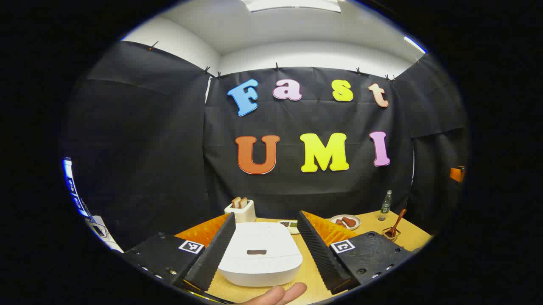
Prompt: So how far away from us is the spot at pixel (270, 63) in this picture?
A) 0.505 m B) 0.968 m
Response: B

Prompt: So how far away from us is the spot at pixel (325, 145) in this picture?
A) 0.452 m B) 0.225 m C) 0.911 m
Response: C

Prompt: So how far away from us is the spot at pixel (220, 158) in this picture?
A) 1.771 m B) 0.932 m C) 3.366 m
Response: B

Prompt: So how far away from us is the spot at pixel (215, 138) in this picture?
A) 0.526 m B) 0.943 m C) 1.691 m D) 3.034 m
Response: B

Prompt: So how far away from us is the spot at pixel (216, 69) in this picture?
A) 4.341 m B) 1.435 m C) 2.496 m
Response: B

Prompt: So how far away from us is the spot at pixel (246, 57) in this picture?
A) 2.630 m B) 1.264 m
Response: B

